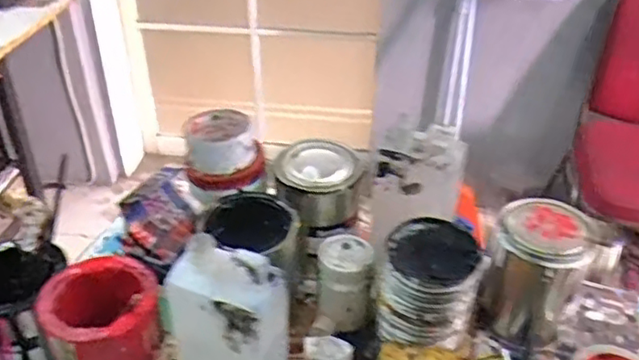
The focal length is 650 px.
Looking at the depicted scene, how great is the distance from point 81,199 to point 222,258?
1.96 m

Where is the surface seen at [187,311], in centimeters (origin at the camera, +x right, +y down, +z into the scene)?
(-11.6, 11.6, 56.9)

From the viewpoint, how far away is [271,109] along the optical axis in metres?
2.46

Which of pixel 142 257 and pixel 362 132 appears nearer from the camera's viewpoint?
pixel 142 257

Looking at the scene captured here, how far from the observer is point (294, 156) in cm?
80.0

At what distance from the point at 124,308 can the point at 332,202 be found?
269 millimetres

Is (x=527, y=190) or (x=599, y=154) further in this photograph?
(x=527, y=190)

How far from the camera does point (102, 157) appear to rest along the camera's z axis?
2.42m

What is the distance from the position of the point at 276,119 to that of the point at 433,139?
173.4cm

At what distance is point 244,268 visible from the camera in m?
0.56

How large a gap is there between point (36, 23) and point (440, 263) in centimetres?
150.4

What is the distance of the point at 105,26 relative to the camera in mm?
2253

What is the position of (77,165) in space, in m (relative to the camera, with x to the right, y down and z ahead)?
(-0.883, -0.055, 2.360)

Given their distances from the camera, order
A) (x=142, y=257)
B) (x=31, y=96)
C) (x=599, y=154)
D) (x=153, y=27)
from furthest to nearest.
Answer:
(x=153, y=27)
(x=31, y=96)
(x=599, y=154)
(x=142, y=257)

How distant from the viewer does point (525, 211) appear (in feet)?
2.46

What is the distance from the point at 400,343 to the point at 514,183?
5.622 feet

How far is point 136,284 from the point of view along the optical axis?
0.64 metres

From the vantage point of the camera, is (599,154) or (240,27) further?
(240,27)

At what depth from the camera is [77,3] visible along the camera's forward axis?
2089mm

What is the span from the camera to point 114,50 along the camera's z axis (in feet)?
7.58

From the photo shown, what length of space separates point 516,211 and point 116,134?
1.97 meters

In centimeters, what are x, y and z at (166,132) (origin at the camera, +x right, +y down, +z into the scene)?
(-60.2, -18.6, 254.2)

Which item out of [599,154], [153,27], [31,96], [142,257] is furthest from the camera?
[153,27]
